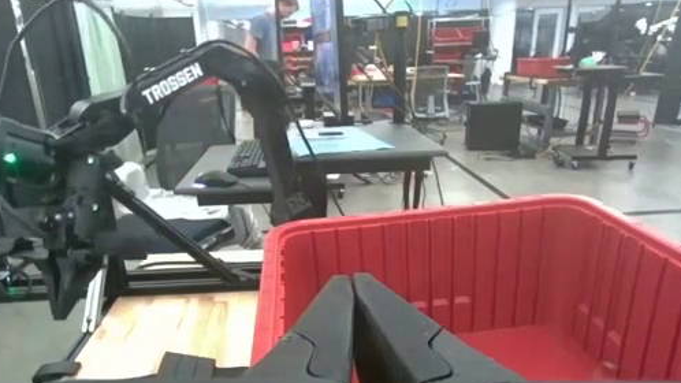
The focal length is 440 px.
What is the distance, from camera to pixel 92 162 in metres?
0.534

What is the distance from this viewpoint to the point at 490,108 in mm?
4984

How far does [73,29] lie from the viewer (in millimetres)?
668

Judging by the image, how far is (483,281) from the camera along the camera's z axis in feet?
2.092

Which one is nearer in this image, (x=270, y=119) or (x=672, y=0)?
(x=270, y=119)

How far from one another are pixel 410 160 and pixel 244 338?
2.563 feet

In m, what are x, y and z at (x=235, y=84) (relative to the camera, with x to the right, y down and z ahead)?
(-0.161, -0.163, 0.673)

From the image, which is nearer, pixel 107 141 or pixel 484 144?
pixel 107 141

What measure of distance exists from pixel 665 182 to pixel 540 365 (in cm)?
457.7

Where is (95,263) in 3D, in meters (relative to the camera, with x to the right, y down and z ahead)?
(-0.311, 0.091, 0.533)

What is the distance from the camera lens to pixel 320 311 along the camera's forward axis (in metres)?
0.081

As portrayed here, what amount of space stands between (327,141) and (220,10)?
3.447 m

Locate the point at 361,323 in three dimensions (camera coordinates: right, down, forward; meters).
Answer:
(0.004, 0.026, 0.087)

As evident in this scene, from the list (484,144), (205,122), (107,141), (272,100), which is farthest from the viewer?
(484,144)

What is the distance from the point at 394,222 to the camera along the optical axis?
1.988ft

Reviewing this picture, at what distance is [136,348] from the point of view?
2.196 feet

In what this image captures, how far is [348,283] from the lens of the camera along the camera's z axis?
9.8cm

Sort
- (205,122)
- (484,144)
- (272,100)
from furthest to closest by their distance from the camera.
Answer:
(484,144)
(205,122)
(272,100)

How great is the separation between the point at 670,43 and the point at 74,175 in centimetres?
655.9

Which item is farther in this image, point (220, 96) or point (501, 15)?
point (501, 15)

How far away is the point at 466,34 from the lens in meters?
5.185

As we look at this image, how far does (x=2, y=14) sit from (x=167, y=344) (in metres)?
3.769

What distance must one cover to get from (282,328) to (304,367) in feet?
1.107
